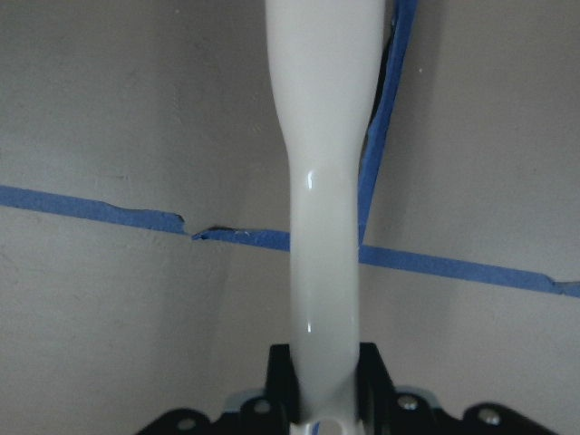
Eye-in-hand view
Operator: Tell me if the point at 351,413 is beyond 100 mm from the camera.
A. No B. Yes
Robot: B
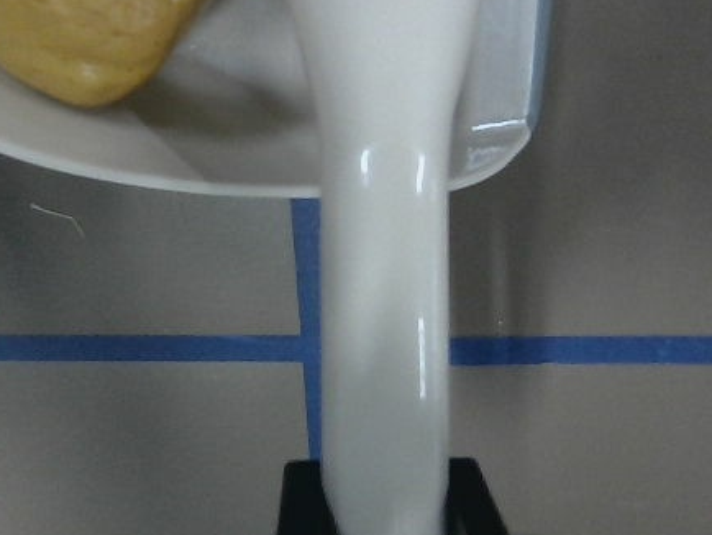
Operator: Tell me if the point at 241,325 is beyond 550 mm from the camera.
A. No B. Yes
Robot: A
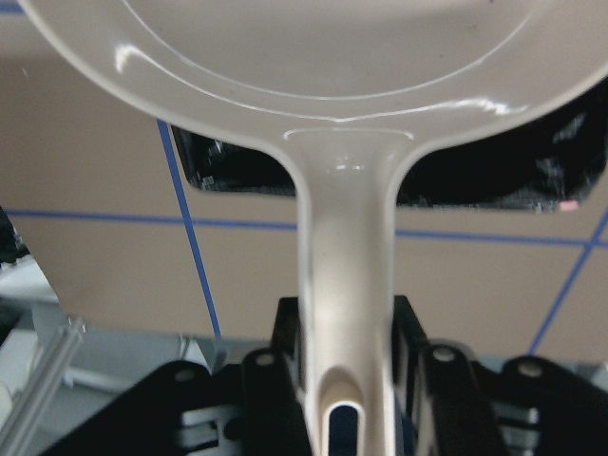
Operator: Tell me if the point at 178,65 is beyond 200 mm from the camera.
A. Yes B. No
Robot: B
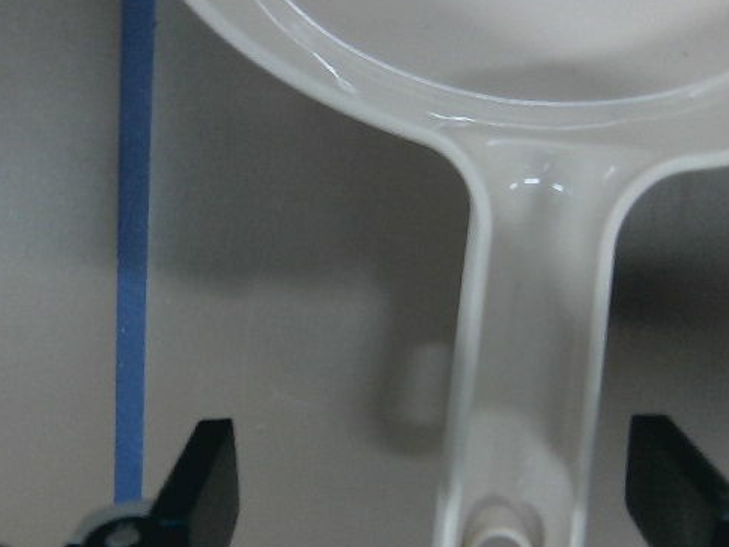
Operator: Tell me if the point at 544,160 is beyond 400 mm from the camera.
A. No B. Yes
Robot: A
